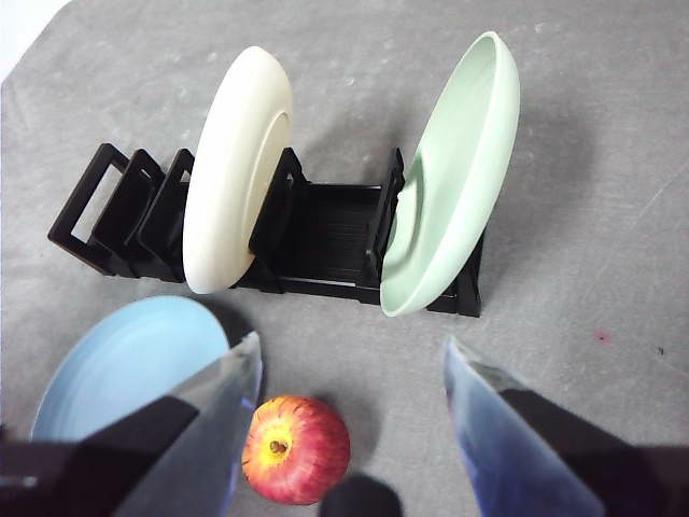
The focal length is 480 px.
What depth does the camera see the cream plate at (237, 167) at?
Answer:
~311 millimetres
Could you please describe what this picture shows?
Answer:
It shows a grey surface with a black rack holding a cream plate and a pale green dish, while a light blue dish and a red apple sit near the gripper's fingers.
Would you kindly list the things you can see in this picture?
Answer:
There is a black rack, a cream plate, a pale green dish, a light blue dish, a red and yellow apple, and the fingers of a gripper.
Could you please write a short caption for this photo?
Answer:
A gripper hovers near a red apple, with two dishes standing in a black rack and a blue one lying beside it.
Please compare the spot at pixel (350, 36) and the rack at (323, 232) and say which is nearer to the camera.
Answer:
the rack at (323, 232)
